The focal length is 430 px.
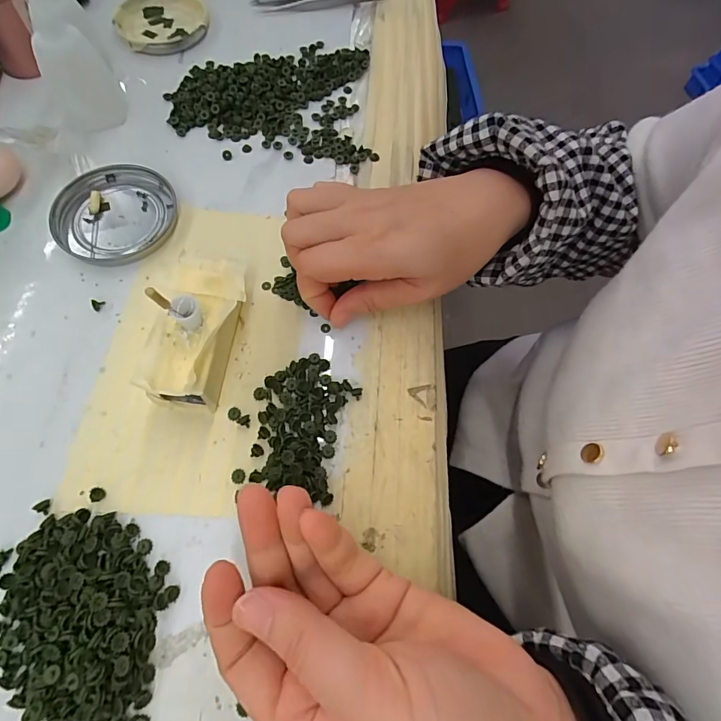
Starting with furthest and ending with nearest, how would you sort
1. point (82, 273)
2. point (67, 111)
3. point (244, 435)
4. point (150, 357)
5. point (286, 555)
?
point (67, 111)
point (82, 273)
point (244, 435)
point (150, 357)
point (286, 555)

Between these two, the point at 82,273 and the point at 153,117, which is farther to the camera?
the point at 153,117

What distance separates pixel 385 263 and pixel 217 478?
0.14m

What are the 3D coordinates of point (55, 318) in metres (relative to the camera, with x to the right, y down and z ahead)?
(-0.186, -0.026, 0.250)

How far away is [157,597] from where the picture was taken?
205 mm

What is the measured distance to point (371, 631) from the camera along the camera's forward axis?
0.18m

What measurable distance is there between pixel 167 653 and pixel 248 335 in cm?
15.8

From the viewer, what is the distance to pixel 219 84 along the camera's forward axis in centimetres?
31.4

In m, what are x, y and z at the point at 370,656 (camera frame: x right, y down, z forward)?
(0.003, 0.095, 0.150)

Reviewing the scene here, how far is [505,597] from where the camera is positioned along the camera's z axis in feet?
1.05

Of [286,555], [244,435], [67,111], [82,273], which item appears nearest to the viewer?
[286,555]

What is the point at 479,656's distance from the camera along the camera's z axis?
0.16 meters

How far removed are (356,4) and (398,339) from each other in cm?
35.1

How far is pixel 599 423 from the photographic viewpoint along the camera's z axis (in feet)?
0.76

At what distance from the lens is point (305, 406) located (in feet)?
0.80

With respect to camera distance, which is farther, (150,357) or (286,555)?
(150,357)

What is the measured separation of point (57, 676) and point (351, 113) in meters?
0.38

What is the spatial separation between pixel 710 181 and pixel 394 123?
0.21 m

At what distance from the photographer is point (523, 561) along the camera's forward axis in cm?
31.9

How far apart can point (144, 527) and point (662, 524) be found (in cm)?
23.7

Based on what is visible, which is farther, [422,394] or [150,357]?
[422,394]

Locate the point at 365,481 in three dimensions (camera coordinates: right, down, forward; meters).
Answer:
(0.002, 0.063, 0.236)

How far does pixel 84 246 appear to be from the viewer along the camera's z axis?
0.880 ft
